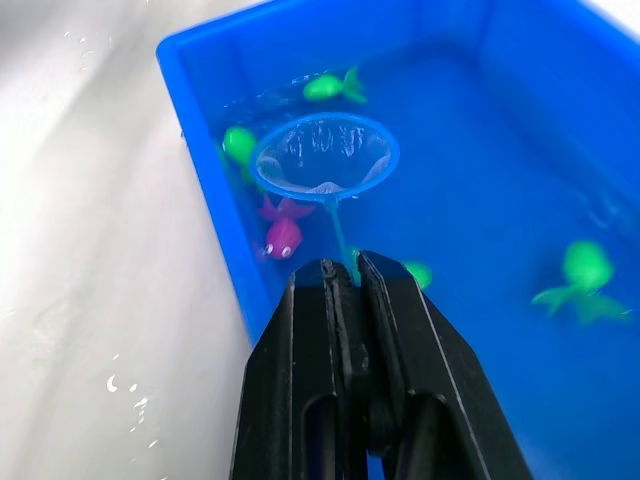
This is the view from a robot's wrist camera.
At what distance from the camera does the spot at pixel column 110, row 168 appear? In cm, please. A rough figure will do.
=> ~27 cm
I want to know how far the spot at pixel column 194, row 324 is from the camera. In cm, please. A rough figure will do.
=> ~21 cm
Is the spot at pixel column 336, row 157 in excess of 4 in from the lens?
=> yes
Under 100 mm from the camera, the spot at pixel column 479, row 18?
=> no
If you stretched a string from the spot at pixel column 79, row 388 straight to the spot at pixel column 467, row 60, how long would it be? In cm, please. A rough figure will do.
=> ~29 cm
